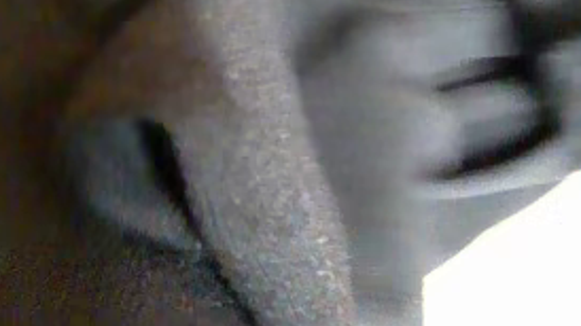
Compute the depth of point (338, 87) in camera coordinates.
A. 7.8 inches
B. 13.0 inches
A
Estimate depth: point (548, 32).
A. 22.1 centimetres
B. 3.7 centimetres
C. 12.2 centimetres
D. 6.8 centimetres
A
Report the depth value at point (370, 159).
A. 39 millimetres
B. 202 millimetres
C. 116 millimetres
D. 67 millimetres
B
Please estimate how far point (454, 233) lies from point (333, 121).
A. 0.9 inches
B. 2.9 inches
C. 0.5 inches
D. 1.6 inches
B
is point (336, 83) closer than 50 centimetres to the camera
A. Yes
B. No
A
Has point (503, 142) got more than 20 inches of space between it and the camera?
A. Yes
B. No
B
